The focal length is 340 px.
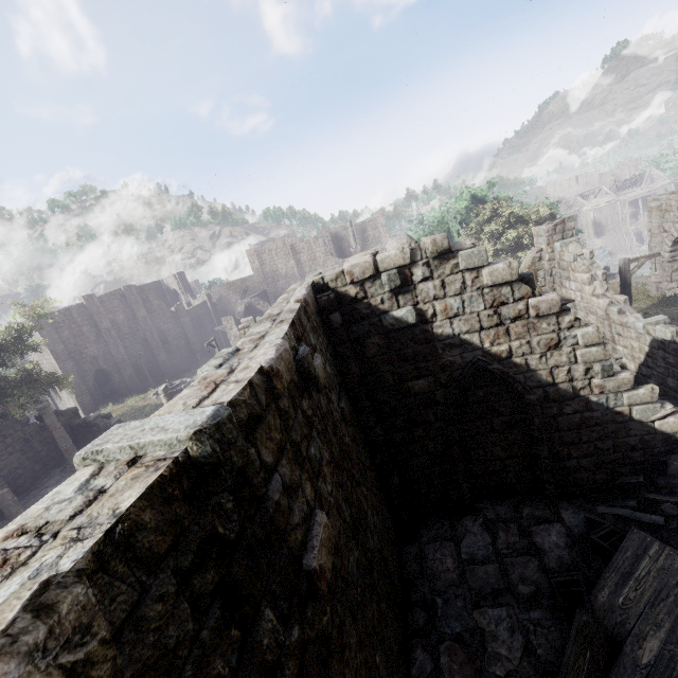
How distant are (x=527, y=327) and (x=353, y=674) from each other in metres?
6.44

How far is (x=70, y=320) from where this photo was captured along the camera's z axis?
3625 centimetres

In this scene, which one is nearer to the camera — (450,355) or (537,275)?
(450,355)

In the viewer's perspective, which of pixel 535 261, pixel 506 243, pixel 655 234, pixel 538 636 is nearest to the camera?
pixel 538 636

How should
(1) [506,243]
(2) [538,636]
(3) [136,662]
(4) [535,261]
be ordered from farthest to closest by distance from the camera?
1. (1) [506,243]
2. (4) [535,261]
3. (2) [538,636]
4. (3) [136,662]

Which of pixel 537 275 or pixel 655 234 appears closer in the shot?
pixel 537 275

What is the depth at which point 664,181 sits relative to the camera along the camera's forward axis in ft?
220

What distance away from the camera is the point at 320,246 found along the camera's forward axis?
47531mm

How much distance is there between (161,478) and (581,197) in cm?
9681

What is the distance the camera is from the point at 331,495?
4.05 meters

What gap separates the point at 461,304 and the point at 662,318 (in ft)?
28.7

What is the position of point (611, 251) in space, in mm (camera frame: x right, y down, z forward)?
(43126, -13817, 53594)

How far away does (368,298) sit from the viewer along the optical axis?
23.4 feet

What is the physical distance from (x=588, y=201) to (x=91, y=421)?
299 ft

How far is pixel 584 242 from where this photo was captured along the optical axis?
7019 cm

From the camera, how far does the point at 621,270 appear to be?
14703 mm

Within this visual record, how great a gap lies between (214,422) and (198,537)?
1.82 ft

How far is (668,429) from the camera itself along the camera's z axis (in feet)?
24.7

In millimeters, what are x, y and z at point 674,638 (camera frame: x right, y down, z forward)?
(5030, 4490, 5086)

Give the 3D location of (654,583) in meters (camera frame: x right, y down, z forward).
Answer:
(5.29, 4.10, 5.70)

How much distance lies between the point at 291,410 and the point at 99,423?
22858 mm

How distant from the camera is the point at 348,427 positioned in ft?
20.5
